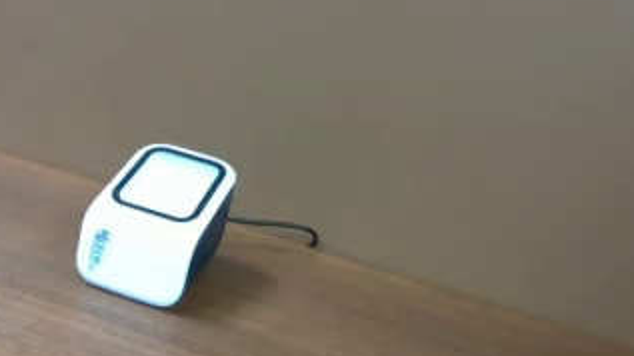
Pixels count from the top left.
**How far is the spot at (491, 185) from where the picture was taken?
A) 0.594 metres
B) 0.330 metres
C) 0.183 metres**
A) 0.594 metres

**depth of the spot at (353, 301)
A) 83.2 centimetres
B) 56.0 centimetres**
B) 56.0 centimetres

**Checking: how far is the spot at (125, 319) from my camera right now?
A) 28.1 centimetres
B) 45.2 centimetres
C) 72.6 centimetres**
B) 45.2 centimetres

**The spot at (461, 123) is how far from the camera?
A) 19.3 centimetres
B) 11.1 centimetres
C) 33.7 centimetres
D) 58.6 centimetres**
D) 58.6 centimetres

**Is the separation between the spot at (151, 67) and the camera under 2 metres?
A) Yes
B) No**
A) Yes

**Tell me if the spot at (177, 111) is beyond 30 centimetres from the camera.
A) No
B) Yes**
B) Yes

